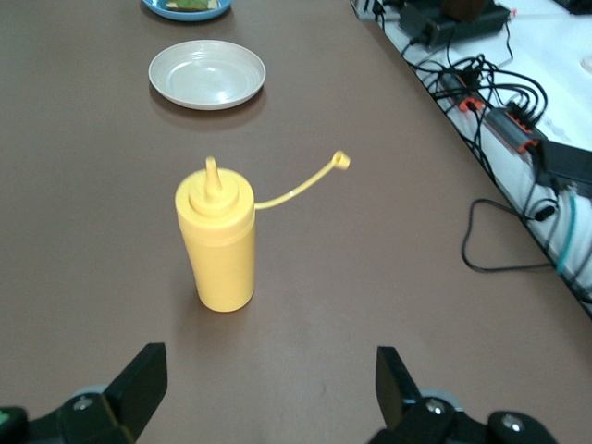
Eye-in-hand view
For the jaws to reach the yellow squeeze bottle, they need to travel 4.9 cm left, 6.6 cm up and 10.6 cm forward.
